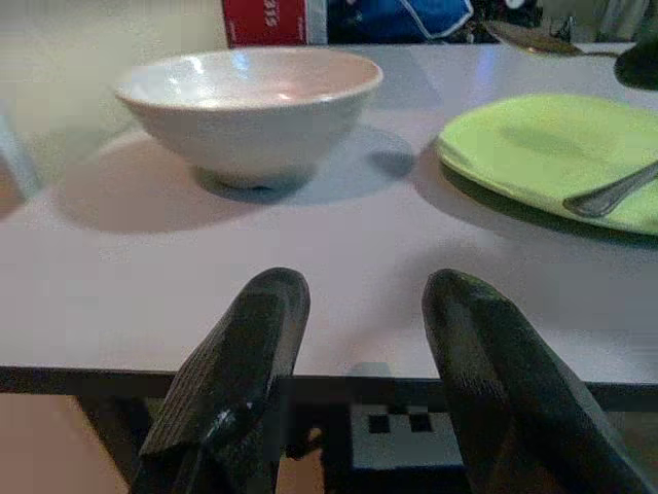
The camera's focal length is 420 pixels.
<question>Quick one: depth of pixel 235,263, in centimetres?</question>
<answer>Roughly 22.2 centimetres.</answer>
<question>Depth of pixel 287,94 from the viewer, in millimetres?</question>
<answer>Pixel 287,94 sits about 327 millimetres away.</answer>
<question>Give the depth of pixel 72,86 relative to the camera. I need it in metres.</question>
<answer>Looks like 0.373 metres.</answer>
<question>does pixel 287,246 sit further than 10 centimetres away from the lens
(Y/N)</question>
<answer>Y.</answer>
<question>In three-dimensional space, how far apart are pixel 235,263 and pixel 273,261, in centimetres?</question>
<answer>Close to 2.0 centimetres.</answer>
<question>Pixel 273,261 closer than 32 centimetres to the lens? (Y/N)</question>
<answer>Y.</answer>
